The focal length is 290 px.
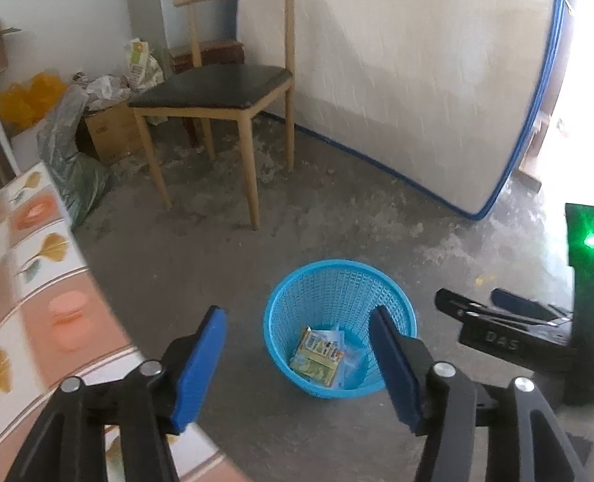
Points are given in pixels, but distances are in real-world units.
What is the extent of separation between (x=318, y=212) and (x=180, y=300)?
508 millimetres

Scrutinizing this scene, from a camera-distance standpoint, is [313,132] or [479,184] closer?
[479,184]

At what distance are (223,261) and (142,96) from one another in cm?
55.1

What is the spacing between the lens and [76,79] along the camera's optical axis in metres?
1.19

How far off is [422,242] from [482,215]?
0.30 meters

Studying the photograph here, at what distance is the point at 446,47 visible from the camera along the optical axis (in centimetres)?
66.9

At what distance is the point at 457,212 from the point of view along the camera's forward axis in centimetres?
95.8

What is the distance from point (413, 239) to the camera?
865mm

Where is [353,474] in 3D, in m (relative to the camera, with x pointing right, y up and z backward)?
(0.117, -0.473, -0.437)

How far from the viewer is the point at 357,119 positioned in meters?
1.06

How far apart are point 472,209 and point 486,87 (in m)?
0.44

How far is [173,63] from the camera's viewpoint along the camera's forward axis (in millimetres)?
937

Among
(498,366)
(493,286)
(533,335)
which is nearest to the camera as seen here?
(533,335)

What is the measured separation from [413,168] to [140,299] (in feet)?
3.37

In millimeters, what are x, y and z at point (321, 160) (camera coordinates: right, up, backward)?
(100, 329, -1149)

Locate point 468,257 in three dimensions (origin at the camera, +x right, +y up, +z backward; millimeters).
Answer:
(554, -54, -815)

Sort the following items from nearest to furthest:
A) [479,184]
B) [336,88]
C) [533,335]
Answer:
[533,335]
[479,184]
[336,88]

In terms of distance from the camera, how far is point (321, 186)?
40.71 inches

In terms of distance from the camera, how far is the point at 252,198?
0.79 m

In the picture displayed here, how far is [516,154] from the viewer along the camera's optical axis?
695 millimetres

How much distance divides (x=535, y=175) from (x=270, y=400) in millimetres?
1569

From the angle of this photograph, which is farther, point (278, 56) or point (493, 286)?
point (278, 56)

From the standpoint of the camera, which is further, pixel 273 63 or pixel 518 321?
pixel 273 63
